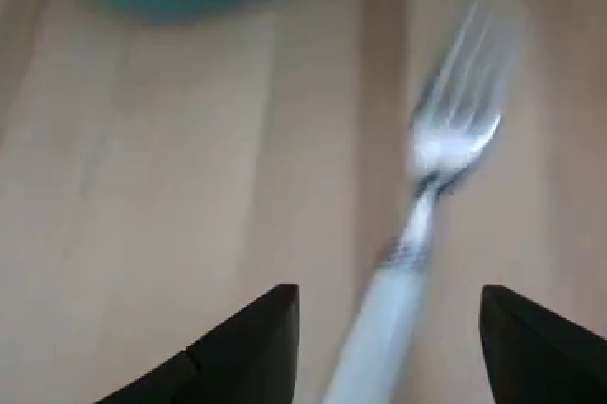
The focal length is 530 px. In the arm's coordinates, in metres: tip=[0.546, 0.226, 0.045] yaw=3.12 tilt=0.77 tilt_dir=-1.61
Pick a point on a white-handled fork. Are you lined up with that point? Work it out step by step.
White-handled fork: at (404, 274)
Where the gripper would land if it went straight down: (379, 333)
Error right in the picture ≈ 0.008 m
Error up in the picture ≈ 0.015 m
Picture right, in the arm's axes = (cos(yaw), sin(yaw)) = (cos(3.12), sin(3.12)) = (-1.000, 0.022)
Picture up, in the arm's axes = (-sin(yaw), cos(yaw)) = (-0.022, -1.000)
Move = error right × picture right + error up × picture up = 0.008 × (-1.000, 0.022) + 0.015 × (-0.022, -1.000) = (-0.008, -0.015) m
Goal = tip + move = (0.546, 0.226) + (-0.008, -0.015) = (0.538, 0.211) m
Distance to move = √((-0.008)² + (-0.015)²) = 0.017 m
Lined up (within 0.02 m)? 0.017 < 0.02, so yes
